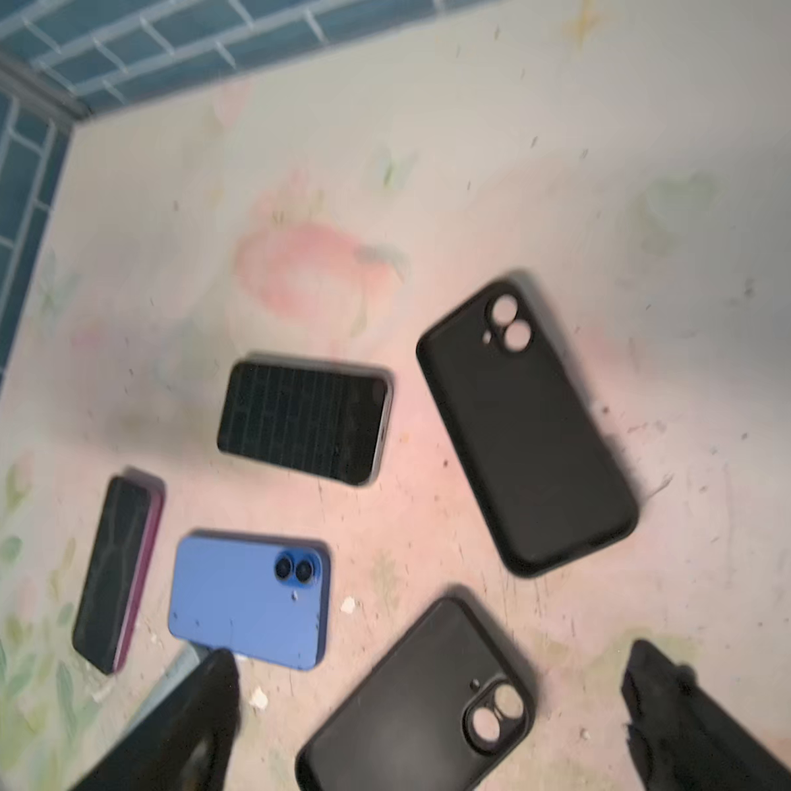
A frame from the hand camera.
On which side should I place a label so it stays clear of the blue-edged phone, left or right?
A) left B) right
B) right
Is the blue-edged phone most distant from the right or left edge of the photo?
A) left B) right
B) right
